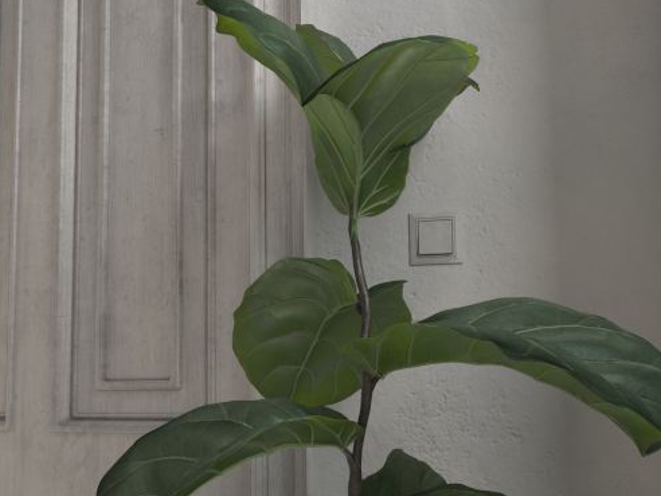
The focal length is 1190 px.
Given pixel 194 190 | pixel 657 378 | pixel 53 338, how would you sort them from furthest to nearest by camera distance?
pixel 53 338 > pixel 194 190 > pixel 657 378

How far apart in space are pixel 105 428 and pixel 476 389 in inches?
26.0

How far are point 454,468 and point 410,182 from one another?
0.43m

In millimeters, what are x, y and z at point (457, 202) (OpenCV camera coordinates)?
(193, -69, 1800)

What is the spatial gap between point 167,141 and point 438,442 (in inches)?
27.4

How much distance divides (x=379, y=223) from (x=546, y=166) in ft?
0.88

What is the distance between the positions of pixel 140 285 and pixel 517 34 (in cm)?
77

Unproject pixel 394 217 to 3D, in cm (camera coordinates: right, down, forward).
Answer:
(10, -5, 182)

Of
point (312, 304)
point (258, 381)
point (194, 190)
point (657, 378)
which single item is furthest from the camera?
point (194, 190)

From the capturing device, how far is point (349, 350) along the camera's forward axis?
54.5 inches

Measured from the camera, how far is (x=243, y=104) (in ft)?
6.28

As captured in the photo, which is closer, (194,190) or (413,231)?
(413,231)

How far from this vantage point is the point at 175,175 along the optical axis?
2.01 m

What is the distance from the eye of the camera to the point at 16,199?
223 cm

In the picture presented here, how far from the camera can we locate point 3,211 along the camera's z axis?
2.29 metres

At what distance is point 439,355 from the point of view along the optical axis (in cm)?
137

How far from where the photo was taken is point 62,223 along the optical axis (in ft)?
7.08

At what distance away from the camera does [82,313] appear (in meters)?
2.13

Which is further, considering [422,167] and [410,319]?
[422,167]

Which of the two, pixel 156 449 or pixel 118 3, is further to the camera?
pixel 118 3

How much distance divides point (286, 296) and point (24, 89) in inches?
34.4

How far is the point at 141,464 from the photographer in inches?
53.1

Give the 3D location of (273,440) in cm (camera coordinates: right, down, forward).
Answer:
(-6, 22, 136)
